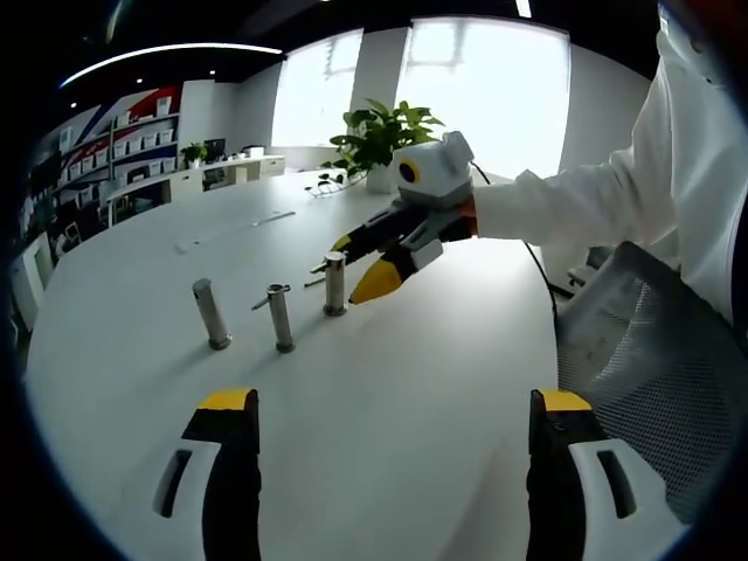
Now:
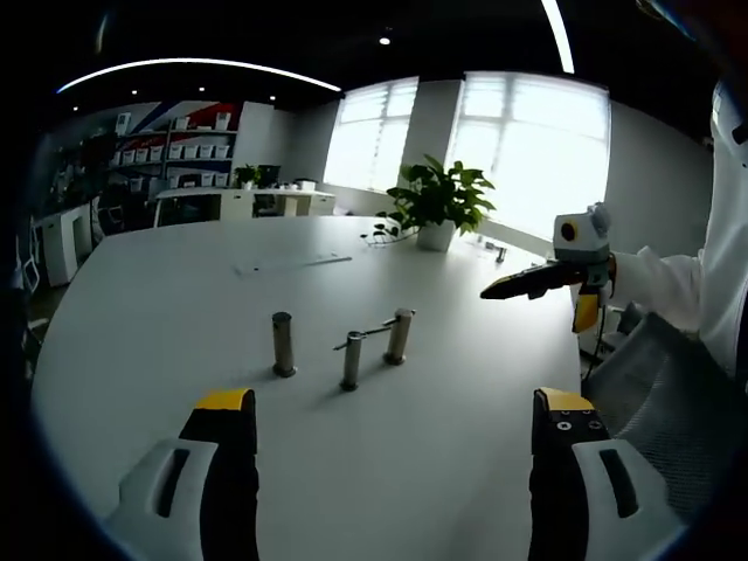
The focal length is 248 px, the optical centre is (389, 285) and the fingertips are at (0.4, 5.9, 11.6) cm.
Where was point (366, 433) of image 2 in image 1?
[306, 398]
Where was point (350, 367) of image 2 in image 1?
[280, 325]
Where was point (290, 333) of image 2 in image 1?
[214, 300]
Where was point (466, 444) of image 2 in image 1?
[425, 401]
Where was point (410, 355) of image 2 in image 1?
[353, 304]
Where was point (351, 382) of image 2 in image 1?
[286, 342]
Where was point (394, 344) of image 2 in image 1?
[331, 293]
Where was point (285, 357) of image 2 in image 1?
[215, 327]
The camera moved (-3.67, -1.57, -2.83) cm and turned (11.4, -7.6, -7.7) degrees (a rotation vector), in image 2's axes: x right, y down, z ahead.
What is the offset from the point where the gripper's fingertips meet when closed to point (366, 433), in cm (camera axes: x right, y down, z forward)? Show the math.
Same point in image 1: (306, 398)
Lens distortion: too large to triangulate
Estimated depth ≈ 18.6 cm
Right of the camera ≈ -2.0 cm
Down from the camera ≈ 12.7 cm
From the fingertips = (right, down, depth) - fingertips = (-2.0, 12.7, 18.6) - (0.4, 5.9, 11.6) = (-2.4, 6.8, 7.0) cm
Would closing now pinch that exact spot? no
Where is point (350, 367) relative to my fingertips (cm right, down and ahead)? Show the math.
Same point in image 1: (280, 325)
Lens distortion: too large to triangulate
Estimated depth ≈ 22.1 cm
Right of the camera ≈ -3.7 cm
Down from the camera ≈ 7.7 cm
From the fingertips = (right, down, depth) - fingertips = (-3.7, 7.7, 22.1) - (0.4, 5.9, 11.6) = (-4.1, 1.8, 10.5) cm
Would closing now pinch that exact spot? no
